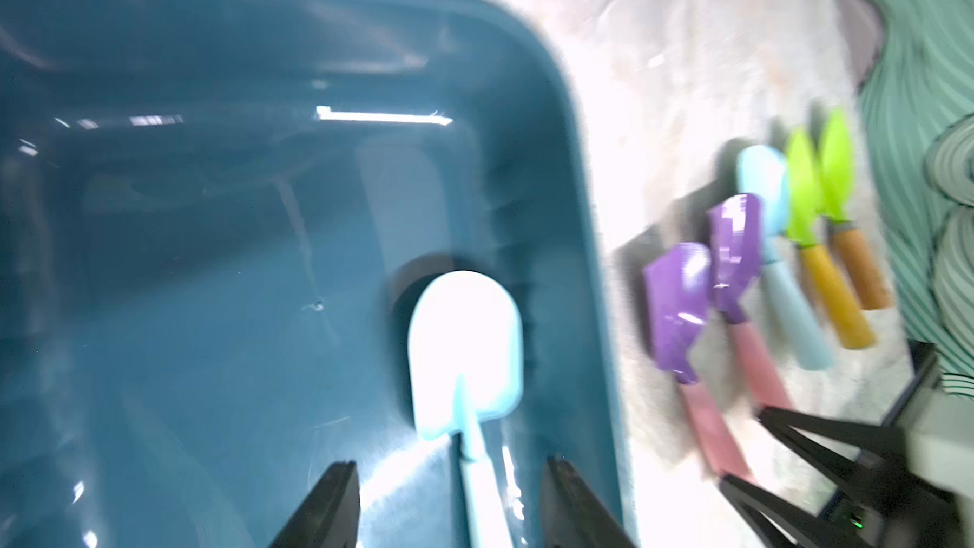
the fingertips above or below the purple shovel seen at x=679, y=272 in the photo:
below
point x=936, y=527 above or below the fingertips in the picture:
below
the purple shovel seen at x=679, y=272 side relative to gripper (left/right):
right
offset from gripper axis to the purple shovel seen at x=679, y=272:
right 6.8 in; down 1.5 in
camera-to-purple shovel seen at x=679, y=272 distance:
10.8 in
